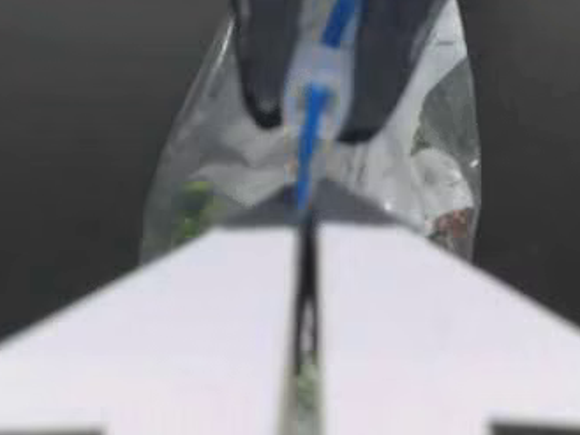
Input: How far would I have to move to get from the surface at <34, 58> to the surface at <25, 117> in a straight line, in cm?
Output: 2.8
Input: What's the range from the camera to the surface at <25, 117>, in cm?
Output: 36.2
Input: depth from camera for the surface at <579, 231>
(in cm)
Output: 35.3
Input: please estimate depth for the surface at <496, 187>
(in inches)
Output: 14.3
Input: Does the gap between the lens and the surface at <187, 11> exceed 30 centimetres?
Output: Yes
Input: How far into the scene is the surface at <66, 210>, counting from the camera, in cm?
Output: 33.9
